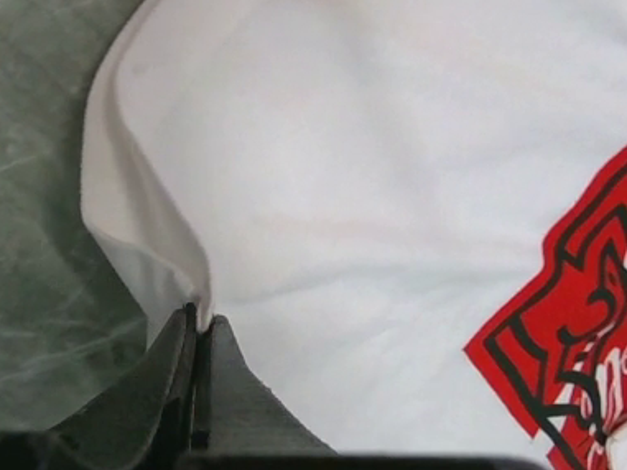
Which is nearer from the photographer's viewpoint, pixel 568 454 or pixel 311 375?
pixel 311 375

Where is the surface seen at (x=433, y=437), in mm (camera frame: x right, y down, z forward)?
(58, 100, 325)

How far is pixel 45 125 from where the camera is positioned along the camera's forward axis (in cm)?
18.0

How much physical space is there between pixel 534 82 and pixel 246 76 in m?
0.146

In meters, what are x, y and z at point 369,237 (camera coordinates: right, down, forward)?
(0.021, 0.001, 0.260)

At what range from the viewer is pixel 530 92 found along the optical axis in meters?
0.299

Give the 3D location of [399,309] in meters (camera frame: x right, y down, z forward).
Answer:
(0.036, 0.033, 0.286)

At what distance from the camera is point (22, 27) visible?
16.9cm

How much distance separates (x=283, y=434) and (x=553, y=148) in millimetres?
274

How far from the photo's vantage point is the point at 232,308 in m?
0.233

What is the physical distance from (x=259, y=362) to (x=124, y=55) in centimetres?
12.5

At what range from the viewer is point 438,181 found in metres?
0.277

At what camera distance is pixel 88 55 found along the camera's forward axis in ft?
0.597

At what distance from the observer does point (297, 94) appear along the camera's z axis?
22.9cm

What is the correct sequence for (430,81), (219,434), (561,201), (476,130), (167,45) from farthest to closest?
(561,201)
(476,130)
(430,81)
(167,45)
(219,434)

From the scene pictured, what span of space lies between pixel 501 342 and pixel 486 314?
2.3cm

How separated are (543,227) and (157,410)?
0.280 meters

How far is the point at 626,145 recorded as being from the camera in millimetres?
355

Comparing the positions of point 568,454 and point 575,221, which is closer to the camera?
point 575,221

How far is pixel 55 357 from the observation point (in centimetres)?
19.9

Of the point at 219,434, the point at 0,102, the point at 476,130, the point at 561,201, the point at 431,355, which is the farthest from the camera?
the point at 561,201

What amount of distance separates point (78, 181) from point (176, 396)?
0.384ft

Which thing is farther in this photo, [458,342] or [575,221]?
[575,221]
